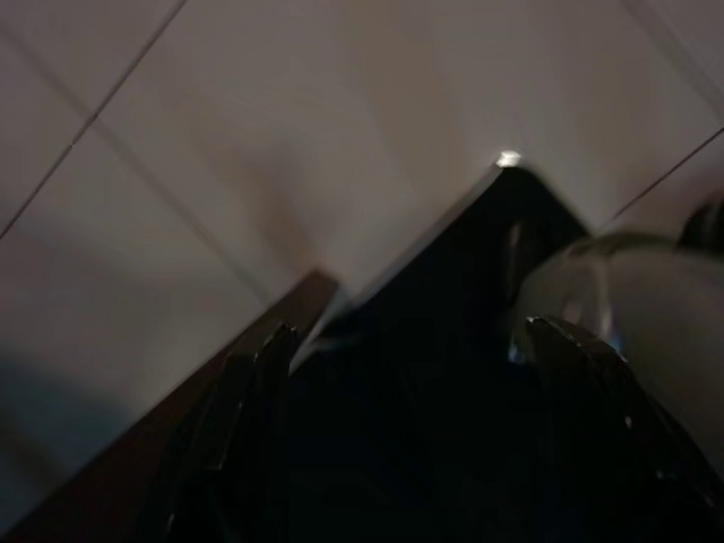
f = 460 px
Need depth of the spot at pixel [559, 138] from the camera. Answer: 0.610 meters
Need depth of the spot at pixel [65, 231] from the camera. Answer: 0.793 meters
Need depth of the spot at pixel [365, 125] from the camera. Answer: 0.633 meters
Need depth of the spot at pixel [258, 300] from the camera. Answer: 0.718 meters
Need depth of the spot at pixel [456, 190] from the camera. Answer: 0.634 meters
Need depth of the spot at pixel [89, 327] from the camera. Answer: 0.840 meters
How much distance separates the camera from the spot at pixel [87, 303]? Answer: 0.831 meters
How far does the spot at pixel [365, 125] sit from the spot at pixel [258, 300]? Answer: 0.310 meters
